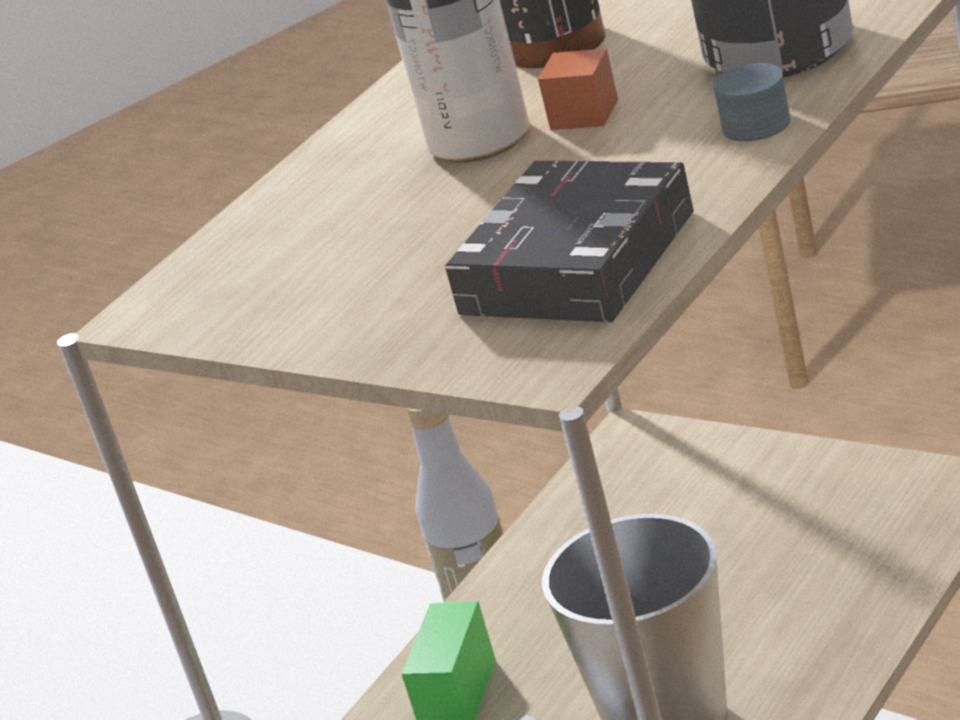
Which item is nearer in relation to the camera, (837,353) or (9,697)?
(9,697)

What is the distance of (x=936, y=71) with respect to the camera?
3.166 m

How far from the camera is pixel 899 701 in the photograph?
110.57 inches

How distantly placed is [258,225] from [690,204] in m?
0.226

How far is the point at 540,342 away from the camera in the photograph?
0.995 m

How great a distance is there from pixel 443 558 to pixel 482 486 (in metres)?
0.064

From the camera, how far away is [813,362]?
348.6 cm

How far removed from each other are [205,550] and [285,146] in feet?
8.502

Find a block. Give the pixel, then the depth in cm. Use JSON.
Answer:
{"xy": [449, 663], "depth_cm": 125.7}

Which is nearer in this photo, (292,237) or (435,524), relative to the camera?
(292,237)

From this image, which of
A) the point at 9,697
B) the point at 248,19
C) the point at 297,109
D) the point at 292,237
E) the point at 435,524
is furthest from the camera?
the point at 248,19

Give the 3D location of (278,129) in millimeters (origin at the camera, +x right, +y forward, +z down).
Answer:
(-401, 4668, -458)

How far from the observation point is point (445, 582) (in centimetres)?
180.6

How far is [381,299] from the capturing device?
1.061m

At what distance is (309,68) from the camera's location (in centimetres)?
489.7

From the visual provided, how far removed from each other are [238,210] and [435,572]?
2.254 ft

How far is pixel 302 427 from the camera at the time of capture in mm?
3673

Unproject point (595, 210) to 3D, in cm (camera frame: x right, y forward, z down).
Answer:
(5.1, 102.7, -6.5)
